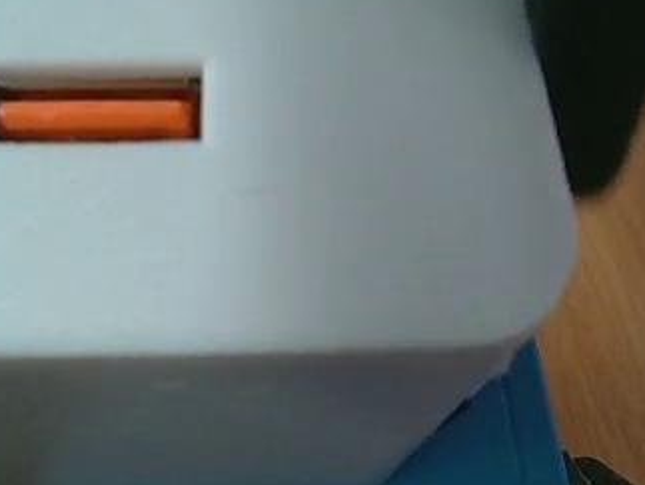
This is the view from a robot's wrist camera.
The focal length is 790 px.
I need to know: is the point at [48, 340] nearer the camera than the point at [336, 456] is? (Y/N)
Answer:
Y
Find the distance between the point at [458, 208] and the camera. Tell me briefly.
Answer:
It's about 4.8cm away.
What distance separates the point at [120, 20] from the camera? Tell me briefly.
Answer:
Roughly 5.1cm from the viewpoint.
